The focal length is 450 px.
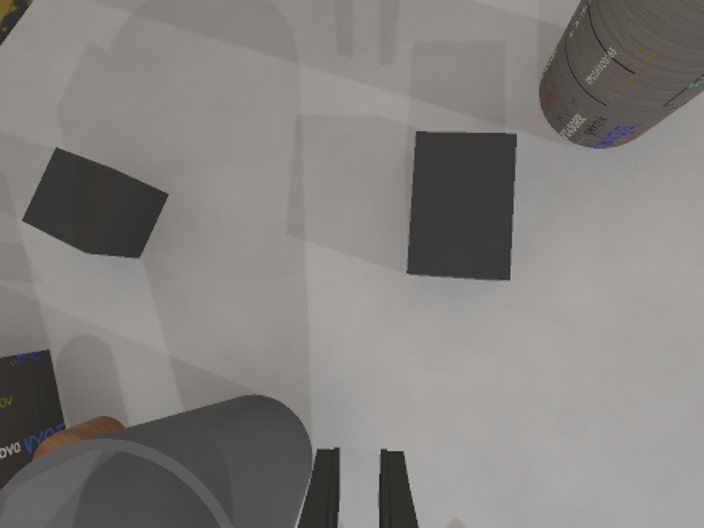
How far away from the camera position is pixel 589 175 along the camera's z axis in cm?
19.9

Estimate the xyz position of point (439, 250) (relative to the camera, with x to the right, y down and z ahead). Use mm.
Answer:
(36, -6, 180)

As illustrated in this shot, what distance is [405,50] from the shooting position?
0.216 meters

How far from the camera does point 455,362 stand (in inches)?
8.08

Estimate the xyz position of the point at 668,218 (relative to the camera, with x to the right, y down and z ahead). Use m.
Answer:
(0.139, -0.020, 0.192)

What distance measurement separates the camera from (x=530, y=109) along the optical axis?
204 mm

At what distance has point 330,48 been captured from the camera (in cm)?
22.3

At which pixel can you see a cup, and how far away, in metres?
(146, 527), 0.183 metres

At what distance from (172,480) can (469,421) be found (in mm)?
134

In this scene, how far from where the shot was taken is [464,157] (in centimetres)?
18.0

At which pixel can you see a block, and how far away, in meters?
(463, 205), 0.179 meters

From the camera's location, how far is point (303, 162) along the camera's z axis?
222 millimetres

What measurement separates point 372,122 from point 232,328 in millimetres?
123

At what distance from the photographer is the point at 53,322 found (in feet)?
0.794
